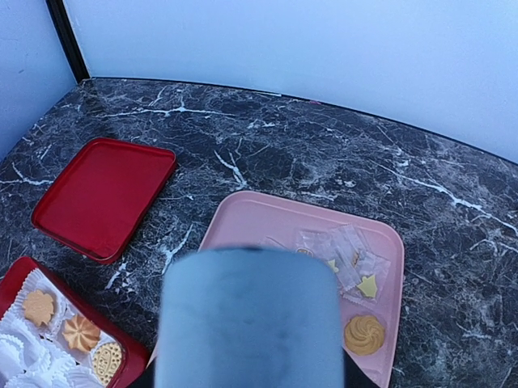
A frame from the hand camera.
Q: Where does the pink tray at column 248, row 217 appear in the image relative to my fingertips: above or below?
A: The pink tray at column 248, row 217 appears above the fingertips in the image.
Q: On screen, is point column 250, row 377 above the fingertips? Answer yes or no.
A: No.
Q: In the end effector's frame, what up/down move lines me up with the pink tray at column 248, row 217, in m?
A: You'd move 0.075 metres down.
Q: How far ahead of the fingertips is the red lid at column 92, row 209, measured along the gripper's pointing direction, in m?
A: It's 0.230 metres.
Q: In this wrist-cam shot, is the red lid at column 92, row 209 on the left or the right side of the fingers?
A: Looks like left.
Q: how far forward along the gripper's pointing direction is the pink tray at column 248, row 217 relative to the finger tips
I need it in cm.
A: Approximately 21.6 centimetres.
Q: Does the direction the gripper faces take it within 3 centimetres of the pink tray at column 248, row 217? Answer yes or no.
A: No
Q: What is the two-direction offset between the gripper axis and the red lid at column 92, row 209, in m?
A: Move the gripper 0.217 metres left and 0.076 metres down.
